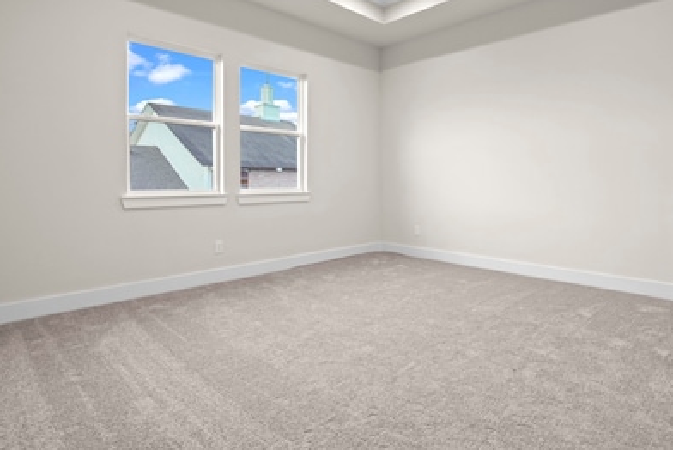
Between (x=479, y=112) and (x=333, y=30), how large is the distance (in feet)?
6.97

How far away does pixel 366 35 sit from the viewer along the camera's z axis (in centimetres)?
541

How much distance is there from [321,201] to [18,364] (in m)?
3.39

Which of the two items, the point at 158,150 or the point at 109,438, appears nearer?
the point at 109,438

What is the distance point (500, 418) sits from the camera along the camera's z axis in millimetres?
1906

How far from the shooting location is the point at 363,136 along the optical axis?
19.3 ft

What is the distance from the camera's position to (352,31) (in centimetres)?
530

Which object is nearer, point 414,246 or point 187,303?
point 187,303

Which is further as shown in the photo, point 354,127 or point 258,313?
point 354,127

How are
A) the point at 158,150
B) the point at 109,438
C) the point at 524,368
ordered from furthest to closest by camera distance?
1. the point at 158,150
2. the point at 524,368
3. the point at 109,438

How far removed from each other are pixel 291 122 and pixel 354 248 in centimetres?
187

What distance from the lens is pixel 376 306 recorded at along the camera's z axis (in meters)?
3.60

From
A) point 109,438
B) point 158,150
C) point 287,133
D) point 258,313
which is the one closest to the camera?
point 109,438

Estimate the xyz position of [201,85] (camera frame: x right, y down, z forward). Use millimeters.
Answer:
(-1353, -1467, 4486)

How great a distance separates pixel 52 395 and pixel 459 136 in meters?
4.39

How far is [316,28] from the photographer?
519cm

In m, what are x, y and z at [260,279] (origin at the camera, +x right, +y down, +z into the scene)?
(-0.76, 0.53, 4.68)

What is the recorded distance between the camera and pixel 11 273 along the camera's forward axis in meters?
3.50

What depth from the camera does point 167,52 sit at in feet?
13.8

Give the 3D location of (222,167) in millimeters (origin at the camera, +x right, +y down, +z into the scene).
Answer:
(-1147, -627, 4579)

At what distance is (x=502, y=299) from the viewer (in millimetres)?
3647

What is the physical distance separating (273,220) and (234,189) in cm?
61

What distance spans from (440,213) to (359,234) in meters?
1.19
